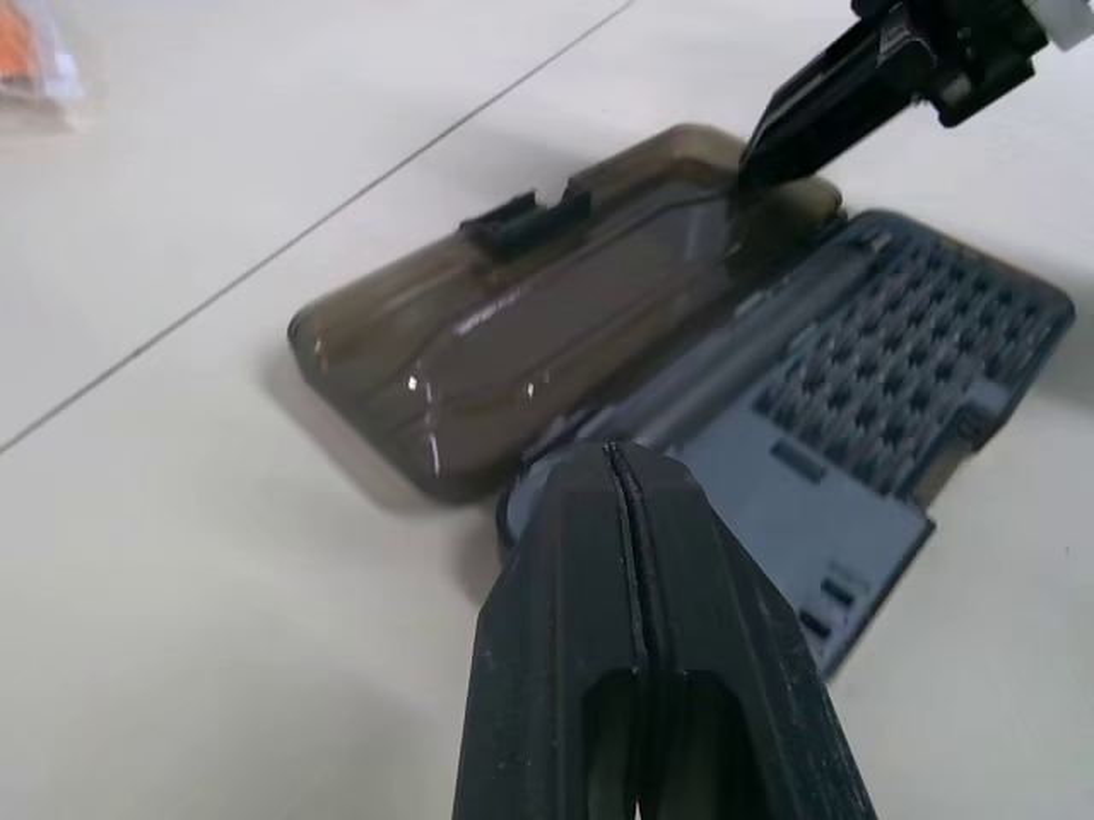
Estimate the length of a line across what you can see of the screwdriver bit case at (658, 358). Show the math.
Real span ≈ 16.7 cm
Edge pixels: (423, 250), (938, 488)
Span in the image = √((938 - 423)² + (488 - 250)²) = 567 px
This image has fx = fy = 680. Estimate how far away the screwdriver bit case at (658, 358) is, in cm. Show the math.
Depth = focal length × real span / span in the image = 680 × 16.7 / 567 = 20.0 cm
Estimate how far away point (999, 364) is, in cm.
19.7
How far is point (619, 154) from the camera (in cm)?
26.9
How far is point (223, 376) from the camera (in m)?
0.19
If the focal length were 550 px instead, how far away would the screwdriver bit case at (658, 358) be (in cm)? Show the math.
Depth = focal length × real span / span in the image = 550 × 16.7 / 567 = 16.2 cm
